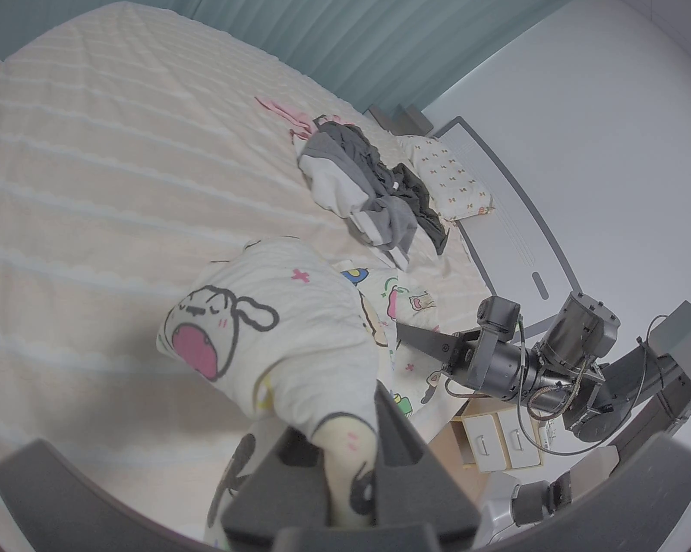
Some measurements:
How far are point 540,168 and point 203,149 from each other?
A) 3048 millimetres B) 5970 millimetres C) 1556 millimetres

C)

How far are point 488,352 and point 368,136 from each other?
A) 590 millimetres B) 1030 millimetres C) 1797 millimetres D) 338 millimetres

B)

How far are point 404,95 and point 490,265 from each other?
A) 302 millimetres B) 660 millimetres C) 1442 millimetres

C)

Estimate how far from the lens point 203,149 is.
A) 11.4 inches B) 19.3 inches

A)

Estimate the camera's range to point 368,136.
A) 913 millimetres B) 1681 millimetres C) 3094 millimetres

A)

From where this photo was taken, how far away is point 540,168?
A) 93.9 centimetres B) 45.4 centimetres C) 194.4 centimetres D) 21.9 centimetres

A)

